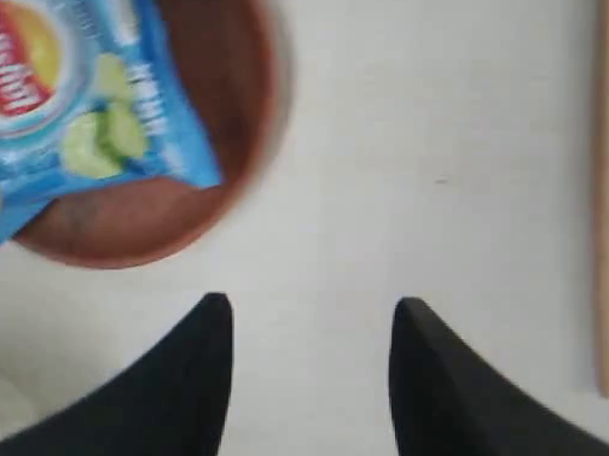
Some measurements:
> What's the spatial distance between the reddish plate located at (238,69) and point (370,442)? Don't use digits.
One hundred seventy-five millimetres
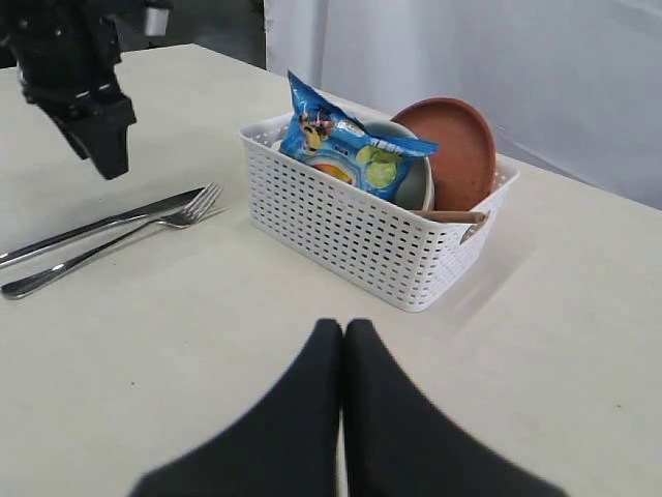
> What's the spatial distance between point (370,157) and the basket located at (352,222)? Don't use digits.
Fifty-two millimetres
